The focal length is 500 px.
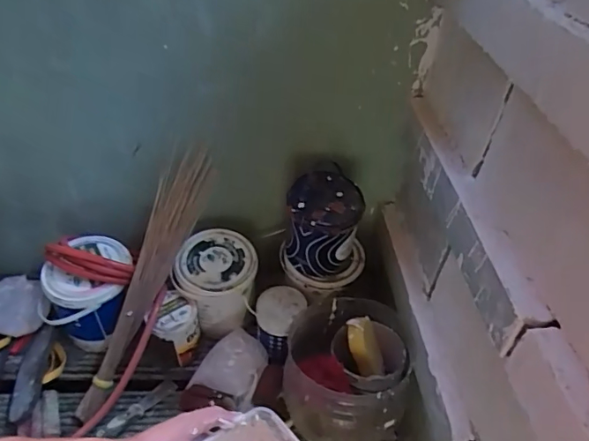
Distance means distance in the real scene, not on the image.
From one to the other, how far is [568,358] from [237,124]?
0.682 meters

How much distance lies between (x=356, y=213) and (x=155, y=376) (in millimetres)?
555

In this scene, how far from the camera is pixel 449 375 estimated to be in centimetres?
82.8

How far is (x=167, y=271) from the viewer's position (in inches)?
40.01

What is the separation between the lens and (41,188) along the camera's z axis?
107.7 cm

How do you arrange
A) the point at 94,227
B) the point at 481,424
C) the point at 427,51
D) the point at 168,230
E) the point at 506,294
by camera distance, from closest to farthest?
the point at 506,294 → the point at 481,424 → the point at 427,51 → the point at 168,230 → the point at 94,227

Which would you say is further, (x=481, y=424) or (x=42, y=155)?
(x=42, y=155)

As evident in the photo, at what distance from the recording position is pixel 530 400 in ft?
1.794

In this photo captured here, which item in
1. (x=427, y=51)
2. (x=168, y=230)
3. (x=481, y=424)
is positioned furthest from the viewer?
(x=168, y=230)

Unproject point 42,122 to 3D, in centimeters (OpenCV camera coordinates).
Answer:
(-50.1, -19.6, 99.6)

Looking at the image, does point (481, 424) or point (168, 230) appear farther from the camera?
point (168, 230)

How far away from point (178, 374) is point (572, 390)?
0.802 meters

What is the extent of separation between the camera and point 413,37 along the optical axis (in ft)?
2.971

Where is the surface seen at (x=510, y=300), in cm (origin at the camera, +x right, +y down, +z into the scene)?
(26.1, 9.7, 60.5)

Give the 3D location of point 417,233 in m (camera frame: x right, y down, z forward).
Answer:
(0.249, 0.026, 1.015)

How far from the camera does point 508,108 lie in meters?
0.695

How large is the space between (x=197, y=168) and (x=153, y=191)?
4.80 inches

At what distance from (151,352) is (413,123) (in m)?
0.764

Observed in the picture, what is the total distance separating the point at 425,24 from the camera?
2.919 ft

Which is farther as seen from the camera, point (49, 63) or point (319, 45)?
point (319, 45)

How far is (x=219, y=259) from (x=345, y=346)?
0.318 m

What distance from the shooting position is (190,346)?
1061 mm

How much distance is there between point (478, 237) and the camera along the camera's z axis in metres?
0.677
